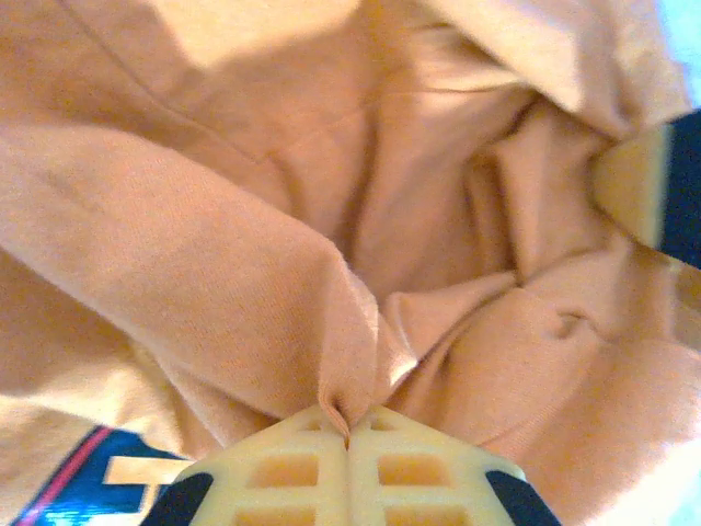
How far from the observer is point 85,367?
10.4 cm

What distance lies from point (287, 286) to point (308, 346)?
0.014 m

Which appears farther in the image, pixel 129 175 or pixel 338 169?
pixel 338 169

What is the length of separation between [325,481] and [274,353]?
35mm

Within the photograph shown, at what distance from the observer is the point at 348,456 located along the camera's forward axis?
69mm

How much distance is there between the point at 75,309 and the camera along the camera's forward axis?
0.104 m

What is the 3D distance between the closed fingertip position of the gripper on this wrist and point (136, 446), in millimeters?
70

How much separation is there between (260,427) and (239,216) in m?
0.049

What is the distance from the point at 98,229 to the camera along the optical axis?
8.4 cm

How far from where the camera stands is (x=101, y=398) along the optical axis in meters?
0.106

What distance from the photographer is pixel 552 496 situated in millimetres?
117

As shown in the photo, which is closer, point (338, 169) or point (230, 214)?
point (230, 214)

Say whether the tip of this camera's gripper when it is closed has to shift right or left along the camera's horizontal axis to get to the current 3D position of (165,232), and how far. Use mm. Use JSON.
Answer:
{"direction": "left", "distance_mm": 36}

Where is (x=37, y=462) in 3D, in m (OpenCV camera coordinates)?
(-0.081, 0.053, 0.113)

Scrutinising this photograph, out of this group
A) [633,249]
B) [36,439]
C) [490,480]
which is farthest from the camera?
[633,249]

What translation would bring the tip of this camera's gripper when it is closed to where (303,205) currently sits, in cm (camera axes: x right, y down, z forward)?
(-1.3, -5.2, 3.3)

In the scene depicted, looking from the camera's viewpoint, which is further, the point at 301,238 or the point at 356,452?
the point at 301,238

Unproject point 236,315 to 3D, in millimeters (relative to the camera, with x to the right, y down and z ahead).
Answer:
(-22, 10, 89)

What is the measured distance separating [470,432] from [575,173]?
95 mm

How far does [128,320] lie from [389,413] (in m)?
0.055

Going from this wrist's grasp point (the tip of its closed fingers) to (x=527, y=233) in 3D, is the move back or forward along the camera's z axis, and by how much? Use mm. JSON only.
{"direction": "forward", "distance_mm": 40}

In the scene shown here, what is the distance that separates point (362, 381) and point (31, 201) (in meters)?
0.073

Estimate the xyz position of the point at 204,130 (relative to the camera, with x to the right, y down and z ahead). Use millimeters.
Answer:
(-38, -36, 117)

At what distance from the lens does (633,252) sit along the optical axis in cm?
14.6

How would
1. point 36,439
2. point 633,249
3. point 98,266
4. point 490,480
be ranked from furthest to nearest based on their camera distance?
point 633,249, point 36,439, point 98,266, point 490,480

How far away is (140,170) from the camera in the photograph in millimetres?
88

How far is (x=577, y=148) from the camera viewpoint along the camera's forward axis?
0.480 ft
